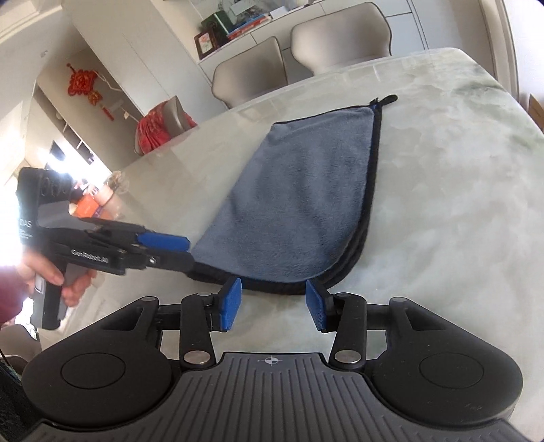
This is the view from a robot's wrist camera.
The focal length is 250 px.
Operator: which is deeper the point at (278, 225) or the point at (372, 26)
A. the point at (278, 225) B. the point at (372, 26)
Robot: B
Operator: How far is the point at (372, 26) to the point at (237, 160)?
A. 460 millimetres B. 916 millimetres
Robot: B
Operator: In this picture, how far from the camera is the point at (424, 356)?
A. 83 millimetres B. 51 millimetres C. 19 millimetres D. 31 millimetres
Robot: B
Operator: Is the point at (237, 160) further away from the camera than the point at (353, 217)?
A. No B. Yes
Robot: B
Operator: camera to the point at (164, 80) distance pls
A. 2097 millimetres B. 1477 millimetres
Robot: B
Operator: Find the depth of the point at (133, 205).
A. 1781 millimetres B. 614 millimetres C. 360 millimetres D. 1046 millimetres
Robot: B
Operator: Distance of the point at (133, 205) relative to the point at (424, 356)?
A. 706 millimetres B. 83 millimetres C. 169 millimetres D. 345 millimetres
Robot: A
